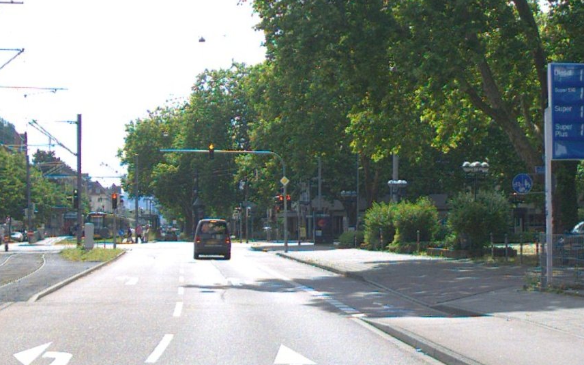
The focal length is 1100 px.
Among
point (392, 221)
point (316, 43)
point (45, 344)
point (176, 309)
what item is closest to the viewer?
point (45, 344)

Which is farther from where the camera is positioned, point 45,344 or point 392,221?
point 392,221

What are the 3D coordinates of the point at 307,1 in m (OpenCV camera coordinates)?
(0.57, -6.30, 40.42)

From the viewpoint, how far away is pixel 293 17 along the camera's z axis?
37335 mm

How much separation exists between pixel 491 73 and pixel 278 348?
28.6 metres

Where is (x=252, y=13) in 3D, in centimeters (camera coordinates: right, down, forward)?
(-136, -548, 3809)

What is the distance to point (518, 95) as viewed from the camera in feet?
144

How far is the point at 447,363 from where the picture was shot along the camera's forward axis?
40.7ft

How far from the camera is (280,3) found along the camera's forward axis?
37.7 metres

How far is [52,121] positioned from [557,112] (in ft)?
149

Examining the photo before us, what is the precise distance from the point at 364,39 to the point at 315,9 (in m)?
1.94

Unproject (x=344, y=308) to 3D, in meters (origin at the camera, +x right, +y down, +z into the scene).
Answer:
(0.97, 2.20, 20.14)

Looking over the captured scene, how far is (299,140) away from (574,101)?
180 feet

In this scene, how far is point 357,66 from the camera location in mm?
39390

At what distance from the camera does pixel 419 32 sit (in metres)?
37.2

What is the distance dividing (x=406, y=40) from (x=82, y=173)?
31.5 metres

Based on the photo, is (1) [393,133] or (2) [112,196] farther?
(2) [112,196]

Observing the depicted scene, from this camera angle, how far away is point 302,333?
15.5 metres

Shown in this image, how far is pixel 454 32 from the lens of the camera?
36.4 metres

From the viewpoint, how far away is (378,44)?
3674 centimetres

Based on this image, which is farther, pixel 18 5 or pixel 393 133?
pixel 393 133

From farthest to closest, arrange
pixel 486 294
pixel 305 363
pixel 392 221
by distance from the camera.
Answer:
pixel 392 221 → pixel 486 294 → pixel 305 363

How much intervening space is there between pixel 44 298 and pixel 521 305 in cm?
950
